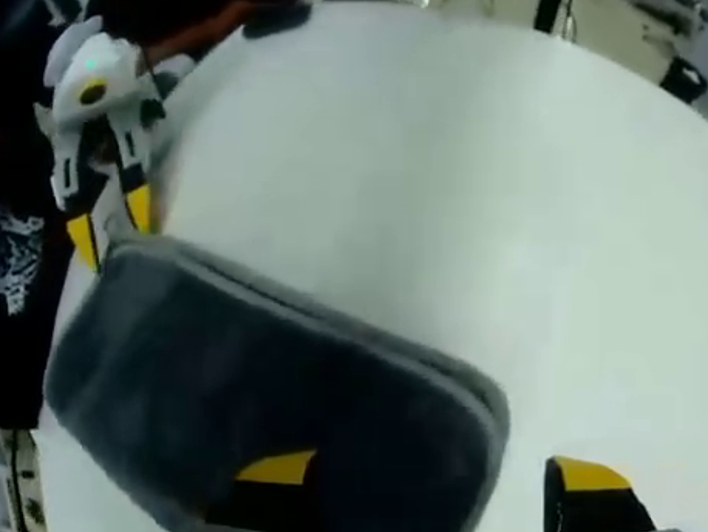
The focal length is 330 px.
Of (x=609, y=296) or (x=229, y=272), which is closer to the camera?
(x=609, y=296)

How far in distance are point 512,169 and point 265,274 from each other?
18.4cm

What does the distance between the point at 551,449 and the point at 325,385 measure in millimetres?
132

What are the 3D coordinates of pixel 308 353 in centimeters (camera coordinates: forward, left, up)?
(16.0, 2.4, -4.3)

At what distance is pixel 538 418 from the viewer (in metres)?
0.15

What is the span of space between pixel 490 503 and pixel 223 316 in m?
0.18

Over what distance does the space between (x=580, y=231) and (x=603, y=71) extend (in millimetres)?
235

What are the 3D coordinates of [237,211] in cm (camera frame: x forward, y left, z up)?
(24.0, 9.0, 4.3)

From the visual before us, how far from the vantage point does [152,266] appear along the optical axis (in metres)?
0.20

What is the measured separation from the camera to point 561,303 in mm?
168

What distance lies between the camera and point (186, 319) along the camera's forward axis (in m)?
0.18

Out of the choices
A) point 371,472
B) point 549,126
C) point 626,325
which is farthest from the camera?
point 549,126

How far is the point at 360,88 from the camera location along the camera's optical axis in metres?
0.26

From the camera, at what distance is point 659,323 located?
0.15 m

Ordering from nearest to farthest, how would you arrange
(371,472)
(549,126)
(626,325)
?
(371,472), (626,325), (549,126)

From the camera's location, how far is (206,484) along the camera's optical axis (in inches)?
5.70

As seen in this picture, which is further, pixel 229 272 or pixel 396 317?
pixel 229 272

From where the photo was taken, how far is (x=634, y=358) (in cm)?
14.4

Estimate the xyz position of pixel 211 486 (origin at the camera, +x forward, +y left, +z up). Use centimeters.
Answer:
(14.4, 9.0, -11.8)

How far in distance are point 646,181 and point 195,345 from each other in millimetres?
349

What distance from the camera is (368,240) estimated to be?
20.7 centimetres

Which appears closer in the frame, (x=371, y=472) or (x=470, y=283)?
(x=371, y=472)

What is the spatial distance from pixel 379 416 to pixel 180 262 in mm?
160
